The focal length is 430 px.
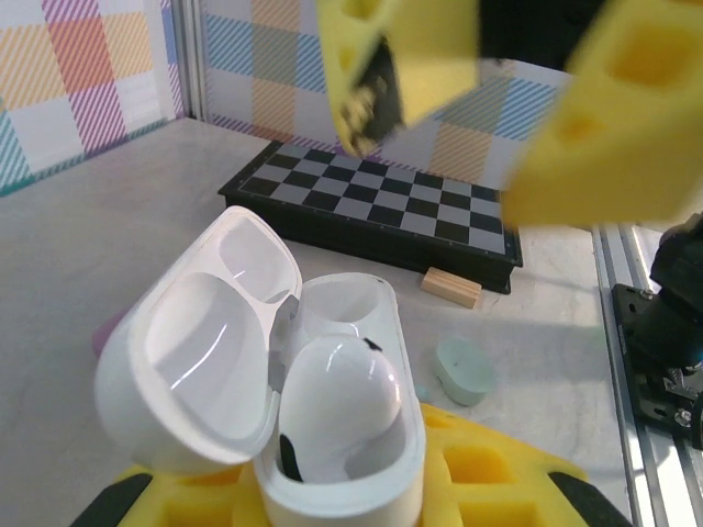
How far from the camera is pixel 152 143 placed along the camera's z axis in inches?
26.95

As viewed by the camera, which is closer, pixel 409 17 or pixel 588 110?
pixel 588 110

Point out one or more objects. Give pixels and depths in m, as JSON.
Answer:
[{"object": "small wooden block", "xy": [452, 288], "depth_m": 0.461}, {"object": "white charging case", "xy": [343, 500], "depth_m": 0.048}, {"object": "pale green case", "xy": [464, 372], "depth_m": 0.359}, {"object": "lid", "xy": [198, 351], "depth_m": 0.057}, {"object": "chessboard", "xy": [374, 208], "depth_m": 0.522}]

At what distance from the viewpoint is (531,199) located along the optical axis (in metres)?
0.071

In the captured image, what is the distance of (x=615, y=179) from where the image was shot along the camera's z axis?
0.068 meters

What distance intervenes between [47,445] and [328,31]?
1.099ft

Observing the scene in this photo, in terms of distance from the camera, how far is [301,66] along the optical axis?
2.429 ft

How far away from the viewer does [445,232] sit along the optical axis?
1.637ft

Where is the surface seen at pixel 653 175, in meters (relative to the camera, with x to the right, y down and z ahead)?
(0.048, -0.014, 0.067)

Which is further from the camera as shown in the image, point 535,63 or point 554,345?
point 554,345

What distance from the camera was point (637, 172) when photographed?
0.066 meters

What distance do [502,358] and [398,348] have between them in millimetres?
373

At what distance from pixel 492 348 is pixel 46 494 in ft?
1.211

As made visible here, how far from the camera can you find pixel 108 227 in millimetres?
497

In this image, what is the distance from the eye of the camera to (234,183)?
1.729 feet

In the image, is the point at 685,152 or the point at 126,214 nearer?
the point at 685,152

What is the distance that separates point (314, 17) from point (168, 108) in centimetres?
31.8

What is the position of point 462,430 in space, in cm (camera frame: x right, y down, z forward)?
(2.0, 2.8, 7.3)
